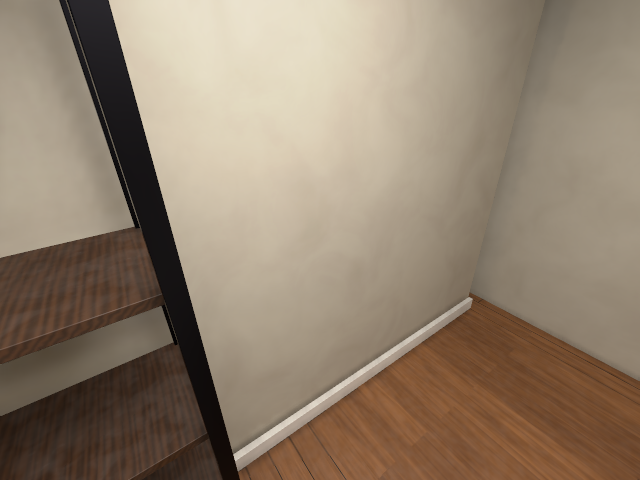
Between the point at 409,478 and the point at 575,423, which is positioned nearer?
the point at 409,478

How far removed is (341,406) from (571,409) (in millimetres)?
1379

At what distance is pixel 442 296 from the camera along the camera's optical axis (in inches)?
91.95

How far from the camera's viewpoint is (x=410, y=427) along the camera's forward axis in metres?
1.743

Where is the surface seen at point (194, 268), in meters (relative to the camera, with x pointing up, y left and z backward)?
(-0.100, 0.440, -1.062)

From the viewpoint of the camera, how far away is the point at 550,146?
2.007m

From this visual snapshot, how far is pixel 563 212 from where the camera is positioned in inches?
80.79

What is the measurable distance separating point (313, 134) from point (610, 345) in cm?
245.4

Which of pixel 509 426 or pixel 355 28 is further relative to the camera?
pixel 509 426

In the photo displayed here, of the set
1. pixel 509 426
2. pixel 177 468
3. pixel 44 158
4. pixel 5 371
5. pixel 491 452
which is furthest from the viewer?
pixel 509 426

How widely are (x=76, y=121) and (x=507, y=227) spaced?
8.697 ft

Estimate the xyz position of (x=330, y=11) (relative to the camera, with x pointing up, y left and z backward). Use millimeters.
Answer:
(760, -35, -1006)

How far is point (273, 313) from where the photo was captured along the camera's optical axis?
53.66 inches

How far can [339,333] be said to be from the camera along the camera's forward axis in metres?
1.719

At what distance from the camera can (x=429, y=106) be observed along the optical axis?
145.7 centimetres

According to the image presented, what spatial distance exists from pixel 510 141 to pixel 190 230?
7.448 ft

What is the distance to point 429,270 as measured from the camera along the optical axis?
2.061 m

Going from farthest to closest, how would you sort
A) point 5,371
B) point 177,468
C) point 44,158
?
1. point 177,468
2. point 5,371
3. point 44,158

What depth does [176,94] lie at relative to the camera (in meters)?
0.841

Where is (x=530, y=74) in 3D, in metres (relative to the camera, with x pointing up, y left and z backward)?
(1.085, -1.380, -1.985)

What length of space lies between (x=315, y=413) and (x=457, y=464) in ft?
2.575

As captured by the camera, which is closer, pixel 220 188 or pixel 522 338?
pixel 220 188

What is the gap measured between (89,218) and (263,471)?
58.64 inches
